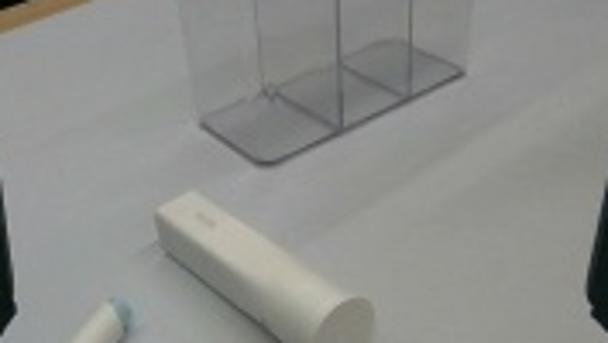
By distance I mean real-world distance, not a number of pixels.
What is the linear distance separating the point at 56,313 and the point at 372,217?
12.4 centimetres

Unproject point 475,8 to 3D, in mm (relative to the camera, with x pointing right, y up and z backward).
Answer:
(100, 95, -454)

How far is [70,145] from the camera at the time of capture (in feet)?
1.163

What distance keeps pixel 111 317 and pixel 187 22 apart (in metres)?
0.142

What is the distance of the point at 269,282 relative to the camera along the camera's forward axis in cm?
23.4

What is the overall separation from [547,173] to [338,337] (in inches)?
5.25

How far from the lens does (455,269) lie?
0.265m

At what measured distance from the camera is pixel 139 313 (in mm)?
255

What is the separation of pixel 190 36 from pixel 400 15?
92mm

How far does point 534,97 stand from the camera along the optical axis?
0.362m

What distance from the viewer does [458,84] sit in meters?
0.378

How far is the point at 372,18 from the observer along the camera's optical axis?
0.325 m

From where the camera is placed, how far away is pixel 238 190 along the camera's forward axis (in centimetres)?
31.4

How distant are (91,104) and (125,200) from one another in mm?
97

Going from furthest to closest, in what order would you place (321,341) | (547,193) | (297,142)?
1. (297,142)
2. (547,193)
3. (321,341)

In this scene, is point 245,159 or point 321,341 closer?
point 321,341

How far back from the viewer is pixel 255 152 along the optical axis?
325 mm

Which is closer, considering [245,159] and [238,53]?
[238,53]

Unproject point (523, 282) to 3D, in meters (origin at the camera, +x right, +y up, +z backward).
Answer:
(0.074, -0.038, -0.258)

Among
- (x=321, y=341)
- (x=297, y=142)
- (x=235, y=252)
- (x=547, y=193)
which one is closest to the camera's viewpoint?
(x=321, y=341)

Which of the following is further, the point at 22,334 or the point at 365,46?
the point at 365,46

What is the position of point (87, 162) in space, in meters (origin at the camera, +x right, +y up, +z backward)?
(-0.101, 0.004, -0.342)

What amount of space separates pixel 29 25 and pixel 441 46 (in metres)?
0.283
